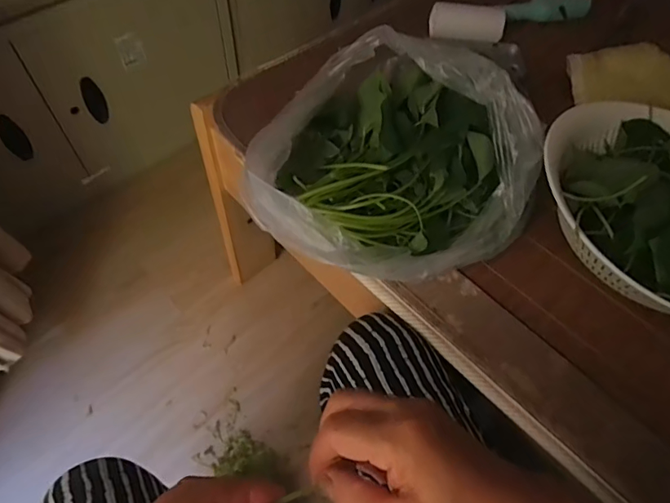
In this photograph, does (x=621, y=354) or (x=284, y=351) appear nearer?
(x=621, y=354)

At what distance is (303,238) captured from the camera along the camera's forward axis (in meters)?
0.438

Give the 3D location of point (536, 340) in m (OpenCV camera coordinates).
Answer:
(0.189, 0.084, 0.434)

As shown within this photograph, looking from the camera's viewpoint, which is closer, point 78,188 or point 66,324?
point 66,324

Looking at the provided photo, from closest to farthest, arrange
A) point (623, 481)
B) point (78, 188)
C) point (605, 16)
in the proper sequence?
point (623, 481)
point (605, 16)
point (78, 188)

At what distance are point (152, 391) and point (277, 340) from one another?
249 millimetres

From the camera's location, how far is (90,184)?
41.31 inches

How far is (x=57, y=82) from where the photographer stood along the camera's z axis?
2.953ft

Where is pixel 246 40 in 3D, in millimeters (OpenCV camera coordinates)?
(-213, -510, 1118)

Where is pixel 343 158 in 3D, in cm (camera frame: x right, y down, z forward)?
(0.9, -10.4, 51.6)

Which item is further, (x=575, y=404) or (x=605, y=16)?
(x=605, y=16)

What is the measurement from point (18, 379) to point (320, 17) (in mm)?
1091

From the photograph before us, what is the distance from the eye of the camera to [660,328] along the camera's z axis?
1.445ft

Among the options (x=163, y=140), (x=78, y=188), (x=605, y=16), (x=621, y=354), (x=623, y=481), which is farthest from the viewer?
(x=163, y=140)

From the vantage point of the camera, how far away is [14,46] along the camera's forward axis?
818mm

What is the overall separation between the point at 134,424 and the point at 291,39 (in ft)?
3.217

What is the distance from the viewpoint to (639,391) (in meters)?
0.415

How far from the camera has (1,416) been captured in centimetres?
80.9

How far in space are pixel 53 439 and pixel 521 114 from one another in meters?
0.891

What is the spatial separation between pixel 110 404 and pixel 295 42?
0.965 metres

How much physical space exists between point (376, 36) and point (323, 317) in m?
0.563

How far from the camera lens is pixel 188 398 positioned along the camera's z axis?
0.853m

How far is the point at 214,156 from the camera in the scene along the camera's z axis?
0.658m
